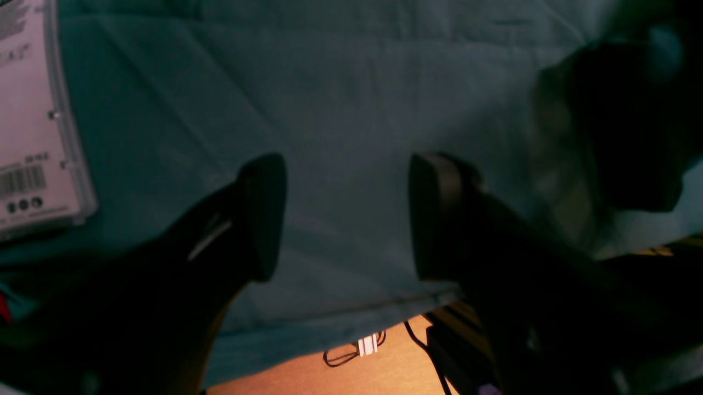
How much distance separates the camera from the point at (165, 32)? 0.157 m or so.
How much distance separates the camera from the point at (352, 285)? 0.192 m or so.
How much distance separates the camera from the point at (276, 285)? 0.178 m or so.
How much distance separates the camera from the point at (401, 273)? 0.198 m or so.
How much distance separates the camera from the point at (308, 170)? 0.179 m or so.
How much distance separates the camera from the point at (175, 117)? 0.161 m or so.
